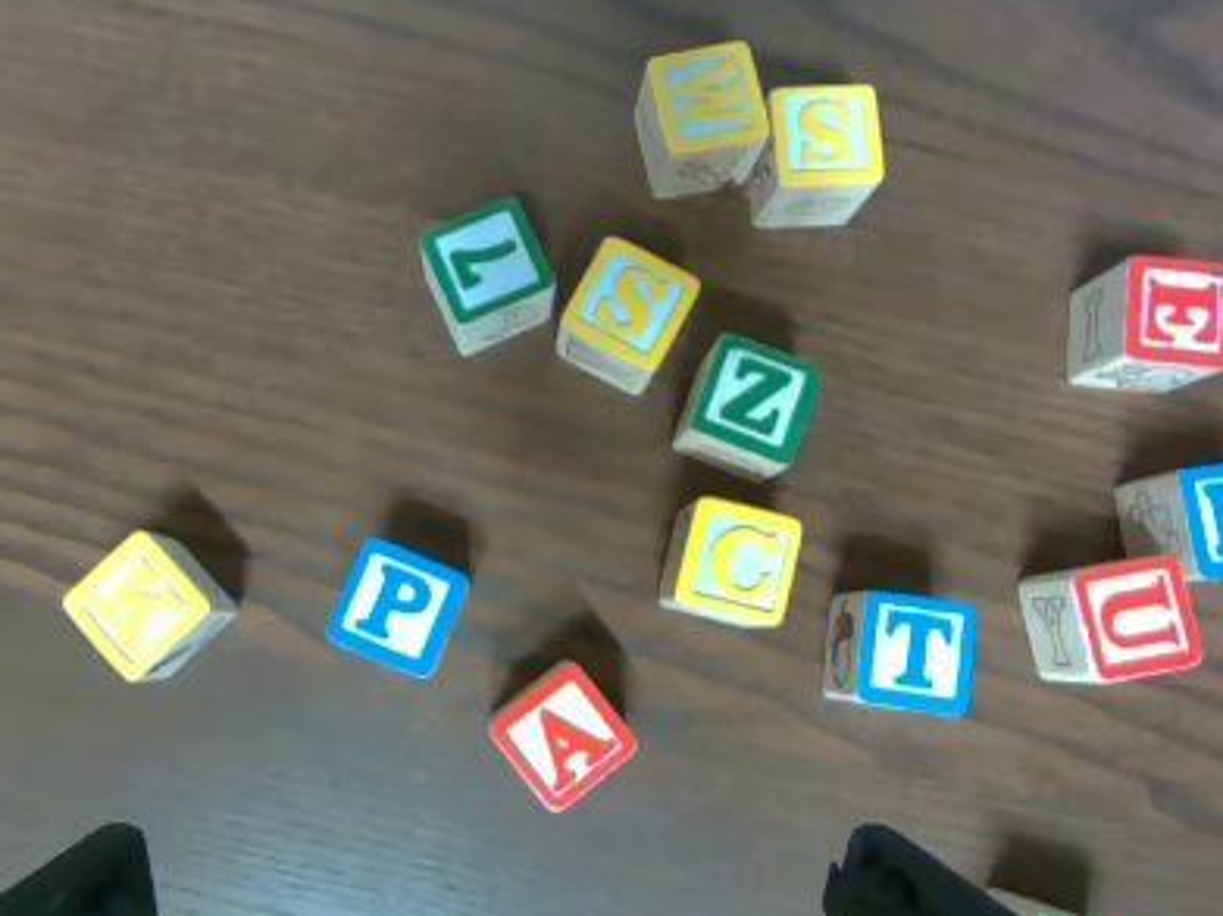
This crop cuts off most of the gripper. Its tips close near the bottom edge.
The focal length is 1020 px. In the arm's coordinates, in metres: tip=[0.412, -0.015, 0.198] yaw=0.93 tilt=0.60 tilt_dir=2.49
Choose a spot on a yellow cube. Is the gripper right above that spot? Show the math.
Yellow cube: pixel (639, 292)
Going straight down, the gripper lands at: (472, 742)
Offset right in the image: about 0.045 m
Offset up in the image: about 0.126 m
Image right, in the arm's axes = (cos(yaw), sin(yaw)) = (cos(0.93), sin(0.93)) = (0.598, 0.802)
Image up, in the arm's axes = (-sin(yaw), cos(yaw)) = (-0.802, 0.598)
Move = offset right * image right + offset up * image up = 0.045 * (0.598, 0.802) + 0.126 * (-0.802, 0.598) = (-0.074, 0.111) m
Target = tip + move = (0.412, -0.015) + (-0.074, 0.111) = (0.338, 0.096) m
Length of the move = sqrt((-0.074)^2 + 0.111^2) = 0.133 m
Lined up (within 0.02 m)? 0.133 >= 0.02, so no
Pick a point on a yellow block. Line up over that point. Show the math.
Yellow block: pixel (827, 117)
Going straight down, the gripper lands at: (472, 742)
Offset right in the image: about 0.098 m
Offset up in the image: about 0.178 m
Image right, in the arm's axes = (cos(yaw), sin(yaw)) = (cos(0.93), sin(0.93)) = (0.598, 0.802)
Image up, in the arm's axes = (-sin(yaw), cos(yaw)) = (-0.802, 0.598)
Move = offset right * image right + offset up * image up = 0.098 * (0.598, 0.802) + 0.178 * (-0.802, 0.598) = (-0.084, 0.185) m
Target = tip + move = (0.412, -0.015) + (-0.084, 0.185) = (0.328, 0.170) m
Length of the move = sqrt((-0.084)^2 + 0.185^2) = 0.203 m
Lined up to begin with (within 0.02 m)? 0.203 >= 0.02, so no
